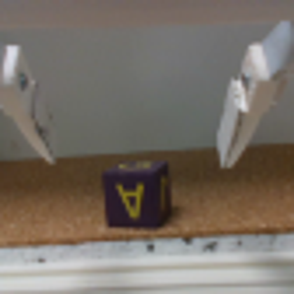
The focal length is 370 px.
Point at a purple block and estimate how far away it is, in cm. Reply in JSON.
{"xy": [138, 194], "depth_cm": 22.1}
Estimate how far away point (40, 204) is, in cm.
29.5
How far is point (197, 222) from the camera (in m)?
0.230
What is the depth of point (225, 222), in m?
0.227
